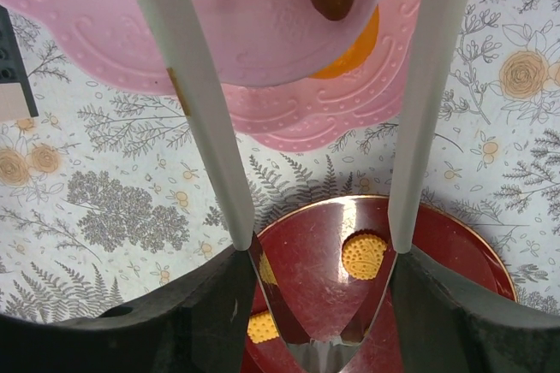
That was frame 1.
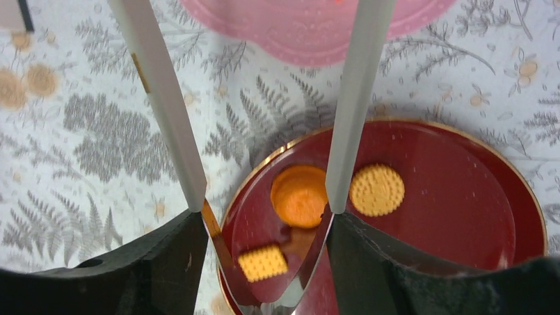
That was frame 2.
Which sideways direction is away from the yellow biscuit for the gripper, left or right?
left
